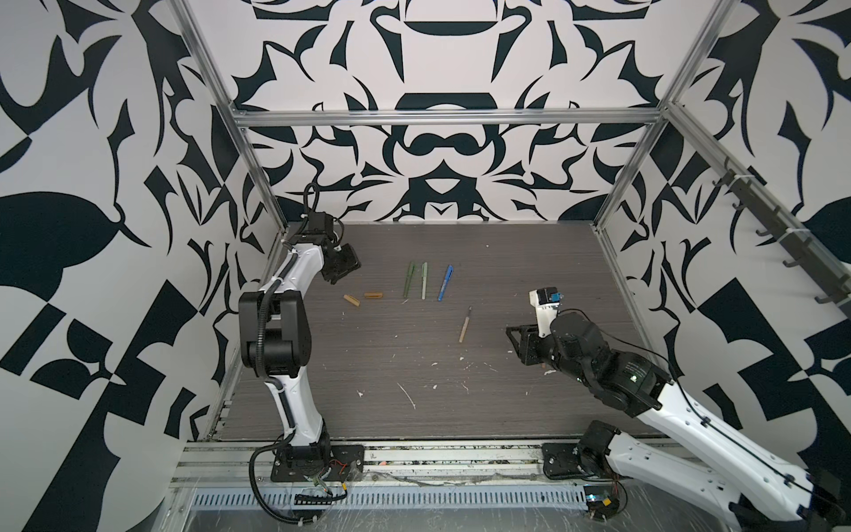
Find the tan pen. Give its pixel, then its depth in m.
(466, 321), 0.978 m
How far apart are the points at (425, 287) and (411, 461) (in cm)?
47.1
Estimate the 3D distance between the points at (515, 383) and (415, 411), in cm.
26.7
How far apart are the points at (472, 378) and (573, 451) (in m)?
0.27
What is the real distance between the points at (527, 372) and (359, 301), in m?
0.52
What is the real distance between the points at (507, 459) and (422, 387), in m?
0.25
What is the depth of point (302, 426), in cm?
61.0
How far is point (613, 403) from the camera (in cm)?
49.6
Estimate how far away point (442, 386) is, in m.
0.87
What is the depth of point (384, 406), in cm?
83.3
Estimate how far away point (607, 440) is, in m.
0.65
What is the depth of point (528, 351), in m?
0.63
